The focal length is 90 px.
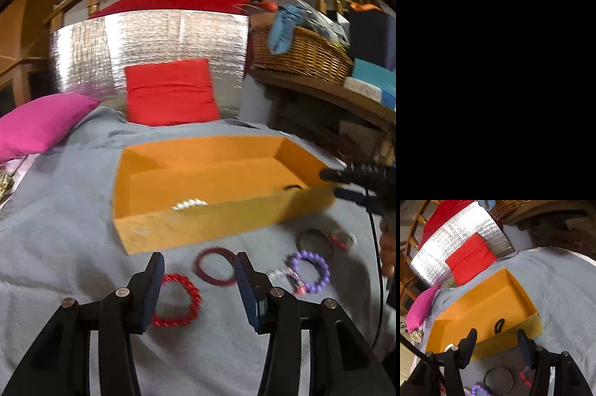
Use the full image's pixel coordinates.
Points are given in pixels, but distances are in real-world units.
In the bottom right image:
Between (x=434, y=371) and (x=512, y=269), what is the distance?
39.0cm

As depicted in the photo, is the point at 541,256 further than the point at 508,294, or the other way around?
the point at 541,256

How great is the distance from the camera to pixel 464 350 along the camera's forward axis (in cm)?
7.1

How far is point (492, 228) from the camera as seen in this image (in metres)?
0.664

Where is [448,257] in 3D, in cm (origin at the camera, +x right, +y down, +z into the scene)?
(-47.8, -40.1, 74.7)

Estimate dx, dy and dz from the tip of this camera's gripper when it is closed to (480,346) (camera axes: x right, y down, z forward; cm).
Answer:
(-2.7, 3.2, 1.1)

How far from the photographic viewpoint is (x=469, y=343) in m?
0.081

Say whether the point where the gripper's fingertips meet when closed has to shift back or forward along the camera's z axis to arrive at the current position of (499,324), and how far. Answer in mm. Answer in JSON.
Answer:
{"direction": "forward", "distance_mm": 80}

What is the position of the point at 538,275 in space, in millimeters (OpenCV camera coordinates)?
(119, -69, 253)

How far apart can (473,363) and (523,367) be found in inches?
4.58

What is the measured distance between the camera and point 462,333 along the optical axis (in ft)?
0.869

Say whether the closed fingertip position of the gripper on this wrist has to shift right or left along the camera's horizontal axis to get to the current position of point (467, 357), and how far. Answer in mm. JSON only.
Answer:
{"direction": "left", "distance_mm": 26}

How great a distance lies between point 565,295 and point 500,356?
0.190 meters

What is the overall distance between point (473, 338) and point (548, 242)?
90.7 centimetres

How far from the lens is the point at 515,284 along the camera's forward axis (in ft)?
0.872

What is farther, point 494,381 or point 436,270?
point 436,270

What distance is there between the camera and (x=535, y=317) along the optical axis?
0.114 m

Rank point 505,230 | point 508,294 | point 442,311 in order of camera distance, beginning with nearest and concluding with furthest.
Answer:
1. point 508,294
2. point 442,311
3. point 505,230

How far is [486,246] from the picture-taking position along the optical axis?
677 millimetres

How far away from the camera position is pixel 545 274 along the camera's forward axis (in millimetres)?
237

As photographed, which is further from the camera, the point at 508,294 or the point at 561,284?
the point at 508,294

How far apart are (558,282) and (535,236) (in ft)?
2.562

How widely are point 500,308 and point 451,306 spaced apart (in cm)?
19.1

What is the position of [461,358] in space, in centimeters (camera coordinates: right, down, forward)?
(-3.1, 5.1, 6.2)

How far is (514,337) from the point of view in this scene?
132 millimetres

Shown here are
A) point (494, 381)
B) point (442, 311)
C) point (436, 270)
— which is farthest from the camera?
point (436, 270)

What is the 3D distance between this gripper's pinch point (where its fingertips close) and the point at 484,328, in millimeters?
113
